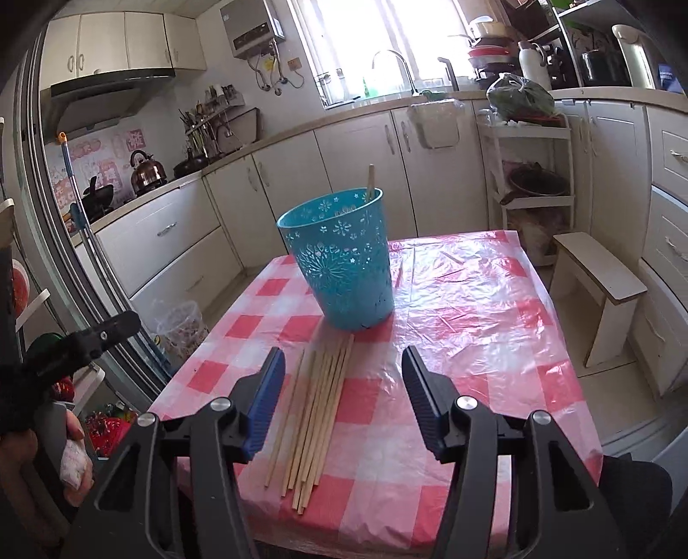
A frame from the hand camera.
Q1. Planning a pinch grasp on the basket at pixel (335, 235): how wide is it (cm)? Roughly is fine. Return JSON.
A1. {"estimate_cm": 10}

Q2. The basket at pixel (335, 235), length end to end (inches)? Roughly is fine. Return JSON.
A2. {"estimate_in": 8}

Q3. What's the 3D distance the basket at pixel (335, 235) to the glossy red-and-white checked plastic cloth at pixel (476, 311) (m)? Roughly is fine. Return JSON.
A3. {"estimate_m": 0.20}

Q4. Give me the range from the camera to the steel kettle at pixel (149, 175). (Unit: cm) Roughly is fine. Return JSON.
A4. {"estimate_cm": 115}

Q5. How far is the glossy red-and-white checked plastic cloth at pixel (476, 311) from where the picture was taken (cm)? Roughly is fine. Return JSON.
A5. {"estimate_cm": 30}

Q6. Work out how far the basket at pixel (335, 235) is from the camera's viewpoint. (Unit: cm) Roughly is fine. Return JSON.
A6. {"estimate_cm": 26}

